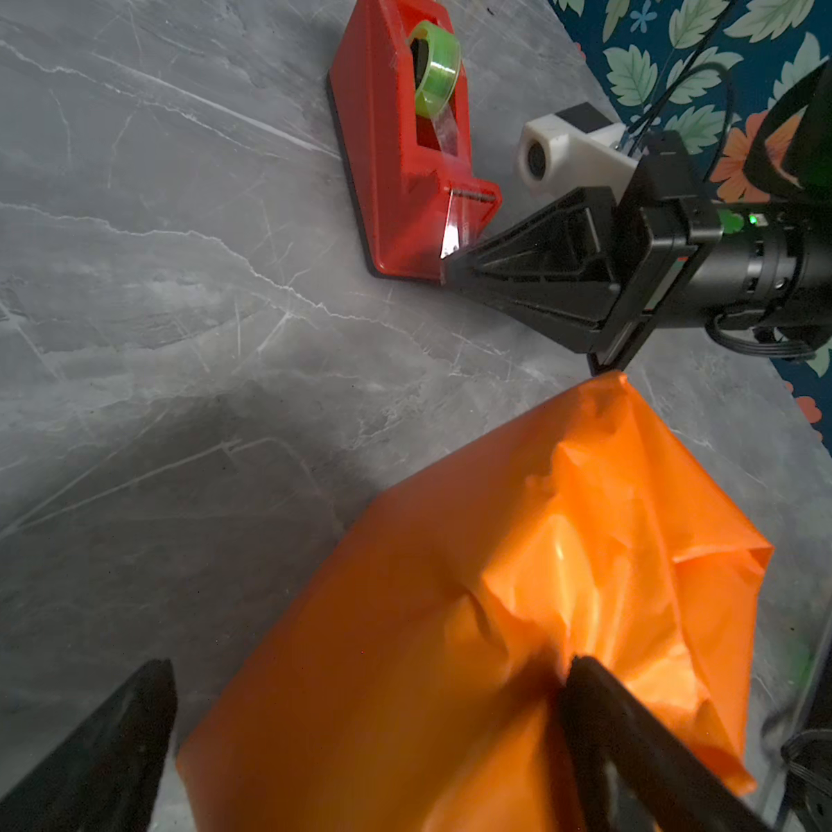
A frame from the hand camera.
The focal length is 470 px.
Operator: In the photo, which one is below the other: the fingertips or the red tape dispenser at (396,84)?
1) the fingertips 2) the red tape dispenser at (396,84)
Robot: 1
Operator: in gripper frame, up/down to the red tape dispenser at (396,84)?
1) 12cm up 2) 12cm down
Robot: 1
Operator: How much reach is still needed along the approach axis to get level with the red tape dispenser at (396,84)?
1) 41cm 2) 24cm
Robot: 2
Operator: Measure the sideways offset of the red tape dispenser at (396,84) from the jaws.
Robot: 1cm to the right
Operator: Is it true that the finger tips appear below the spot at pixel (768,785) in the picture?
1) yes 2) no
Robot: 2
